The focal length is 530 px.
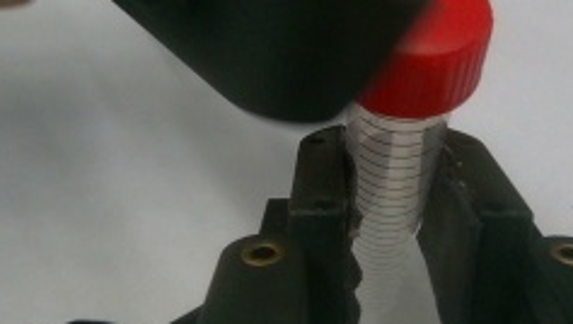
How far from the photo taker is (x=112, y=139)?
263mm

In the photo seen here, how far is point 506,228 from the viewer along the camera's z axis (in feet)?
0.228

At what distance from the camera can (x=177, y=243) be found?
0.225 metres

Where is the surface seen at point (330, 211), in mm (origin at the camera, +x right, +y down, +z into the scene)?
(6, 7, 73)

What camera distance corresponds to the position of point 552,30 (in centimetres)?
29.2

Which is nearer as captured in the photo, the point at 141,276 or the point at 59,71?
the point at 141,276

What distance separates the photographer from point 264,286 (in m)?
0.064

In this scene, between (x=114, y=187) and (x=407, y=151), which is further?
(x=114, y=187)

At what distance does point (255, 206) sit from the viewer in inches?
9.16

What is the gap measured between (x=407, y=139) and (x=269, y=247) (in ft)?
0.083

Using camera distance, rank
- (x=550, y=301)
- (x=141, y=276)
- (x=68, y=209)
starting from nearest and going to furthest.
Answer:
(x=550, y=301) → (x=141, y=276) → (x=68, y=209)

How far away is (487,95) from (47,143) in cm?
22.0

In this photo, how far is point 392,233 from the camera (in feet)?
0.307

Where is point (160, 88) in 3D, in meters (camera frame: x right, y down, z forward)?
(-0.065, -0.039, 0.283)

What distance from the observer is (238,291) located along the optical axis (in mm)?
63

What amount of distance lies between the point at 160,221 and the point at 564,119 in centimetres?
19.8

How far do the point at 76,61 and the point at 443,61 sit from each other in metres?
0.273

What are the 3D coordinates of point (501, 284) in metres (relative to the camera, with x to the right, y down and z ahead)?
(0.031, 0.018, 0.073)

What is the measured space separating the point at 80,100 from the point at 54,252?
3.51 inches

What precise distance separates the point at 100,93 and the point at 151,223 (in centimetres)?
9.0

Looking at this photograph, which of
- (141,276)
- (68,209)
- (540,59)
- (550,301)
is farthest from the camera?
(540,59)

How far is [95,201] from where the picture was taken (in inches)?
9.46
